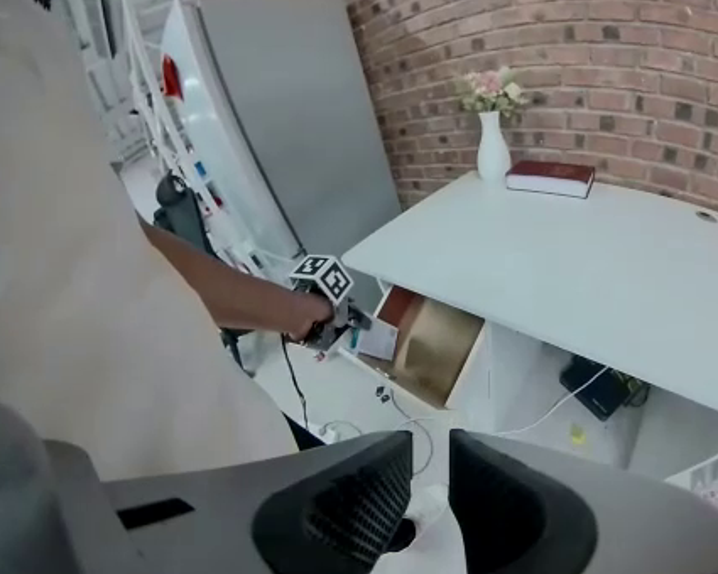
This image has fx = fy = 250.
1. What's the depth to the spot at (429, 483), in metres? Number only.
0.782
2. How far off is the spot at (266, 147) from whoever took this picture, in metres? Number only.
0.768
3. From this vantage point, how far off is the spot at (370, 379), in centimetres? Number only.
126.3
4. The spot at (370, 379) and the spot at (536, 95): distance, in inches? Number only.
52.4
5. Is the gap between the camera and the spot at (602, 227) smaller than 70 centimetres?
yes
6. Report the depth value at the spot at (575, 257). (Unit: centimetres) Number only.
35.4
